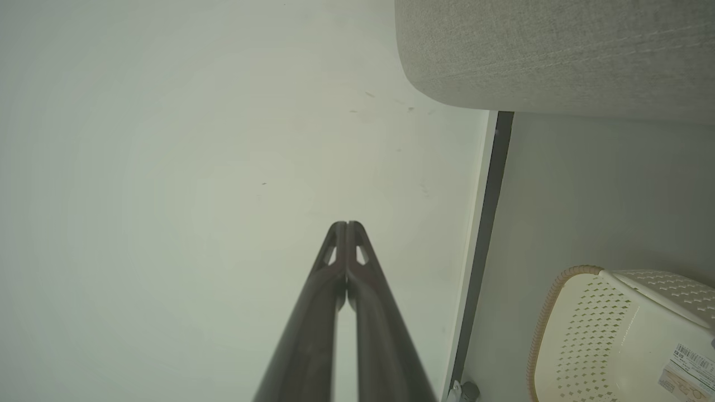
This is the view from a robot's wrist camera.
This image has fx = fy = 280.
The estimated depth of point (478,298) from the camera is 87 cm.
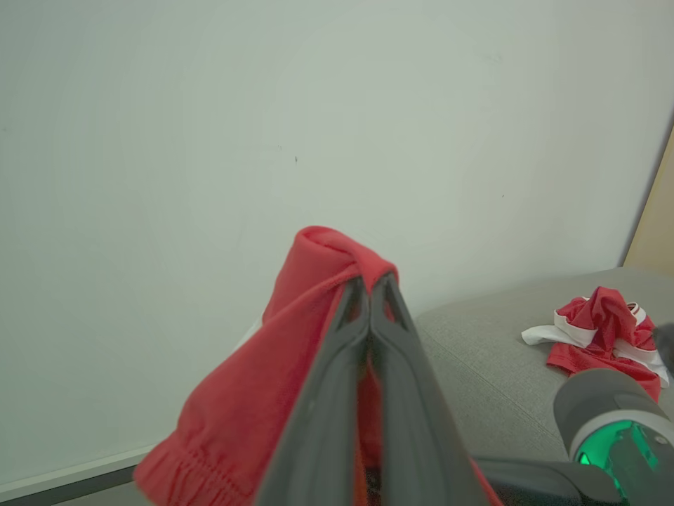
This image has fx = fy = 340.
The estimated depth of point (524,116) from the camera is 78 cm.
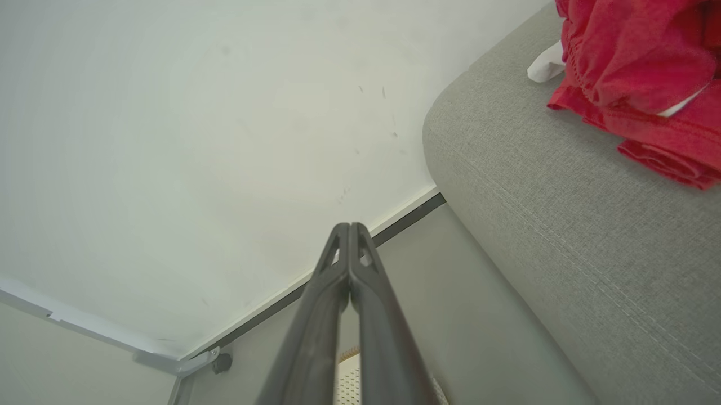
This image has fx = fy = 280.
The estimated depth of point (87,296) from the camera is 82 cm.
